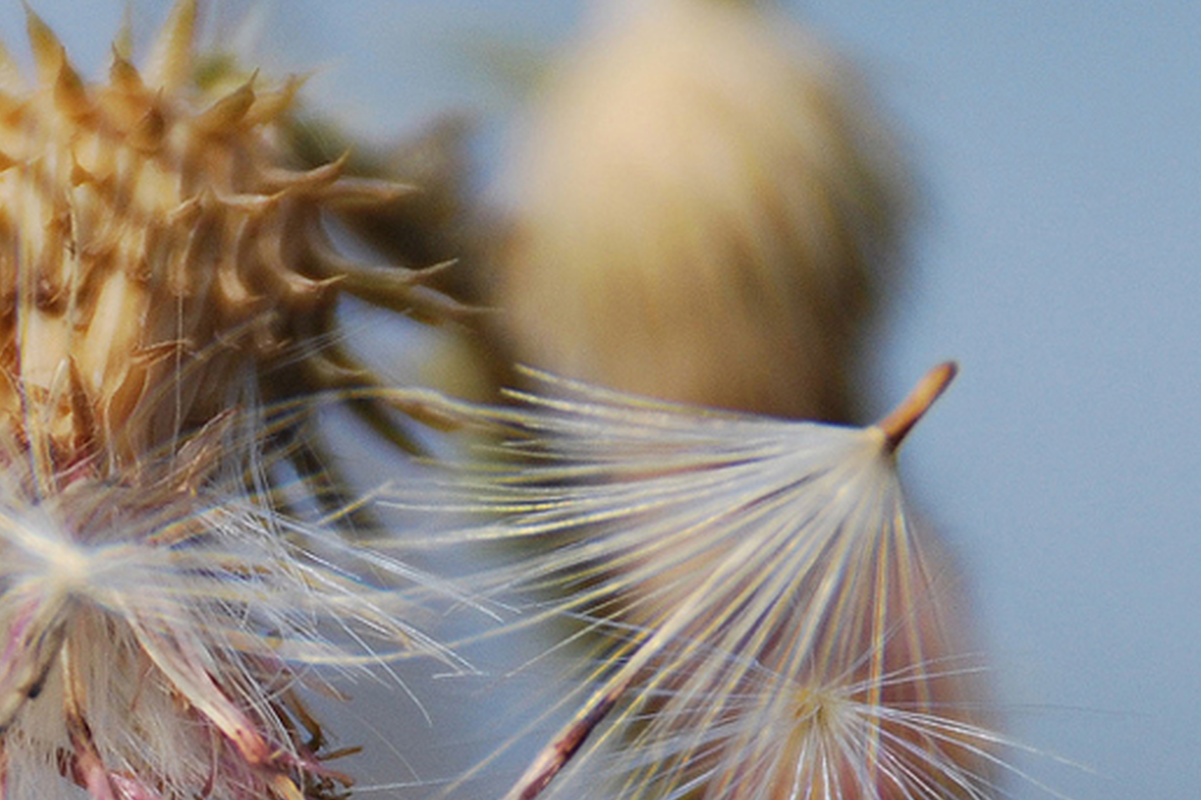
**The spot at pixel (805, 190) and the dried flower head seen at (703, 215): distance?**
4 mm.

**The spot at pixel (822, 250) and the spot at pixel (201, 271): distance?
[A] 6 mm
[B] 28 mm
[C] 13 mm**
B

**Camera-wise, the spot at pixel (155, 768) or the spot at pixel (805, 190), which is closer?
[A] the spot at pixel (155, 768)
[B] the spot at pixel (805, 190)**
A

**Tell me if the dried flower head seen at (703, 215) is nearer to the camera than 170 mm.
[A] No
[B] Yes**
B

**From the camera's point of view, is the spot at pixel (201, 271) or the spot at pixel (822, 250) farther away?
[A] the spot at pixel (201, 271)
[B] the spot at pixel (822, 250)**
B

